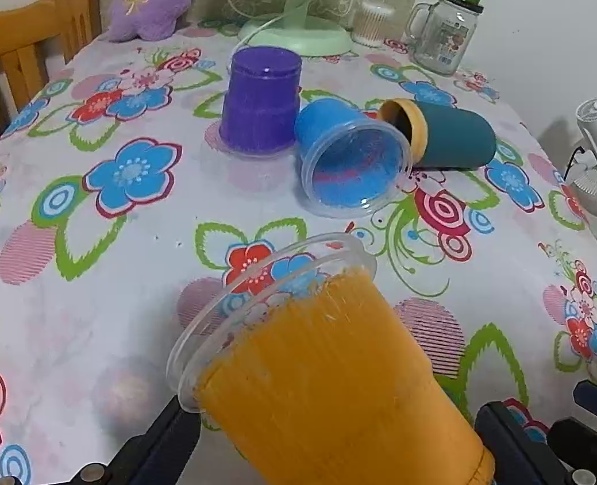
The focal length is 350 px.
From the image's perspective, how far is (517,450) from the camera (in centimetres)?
6.6

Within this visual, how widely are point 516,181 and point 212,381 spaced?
1.253 ft

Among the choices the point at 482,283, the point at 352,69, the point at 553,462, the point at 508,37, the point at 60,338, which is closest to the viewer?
the point at 553,462

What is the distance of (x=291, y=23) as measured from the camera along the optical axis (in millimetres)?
456

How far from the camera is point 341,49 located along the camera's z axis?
0.468 m

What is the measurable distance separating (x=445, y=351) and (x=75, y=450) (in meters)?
0.226

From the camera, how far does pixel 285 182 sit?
27.3 centimetres

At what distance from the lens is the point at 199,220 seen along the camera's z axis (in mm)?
239

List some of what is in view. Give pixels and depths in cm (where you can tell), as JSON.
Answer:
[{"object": "purple cup", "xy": [262, 100], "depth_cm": 24.8}, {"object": "blue cup", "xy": [351, 158], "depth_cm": 28.0}, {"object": "teal tumbler", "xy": [449, 135], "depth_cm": 27.7}, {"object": "flowered tablecloth", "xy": [90, 267], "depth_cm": 20.7}, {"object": "orange cup", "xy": [331, 405], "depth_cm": 7.1}, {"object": "glass jar", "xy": [443, 31]}]

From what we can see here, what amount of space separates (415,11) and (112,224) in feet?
1.821

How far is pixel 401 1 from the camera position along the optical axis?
0.514 meters

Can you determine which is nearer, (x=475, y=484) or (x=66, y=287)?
(x=475, y=484)

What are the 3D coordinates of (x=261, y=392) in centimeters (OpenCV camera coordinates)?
(-0.9, 3.4, 7.4)

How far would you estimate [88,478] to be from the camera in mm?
60

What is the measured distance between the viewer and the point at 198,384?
83 mm

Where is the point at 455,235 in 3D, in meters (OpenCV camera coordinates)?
(0.124, -0.008, 0.262)

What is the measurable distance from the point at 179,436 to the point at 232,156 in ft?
0.778
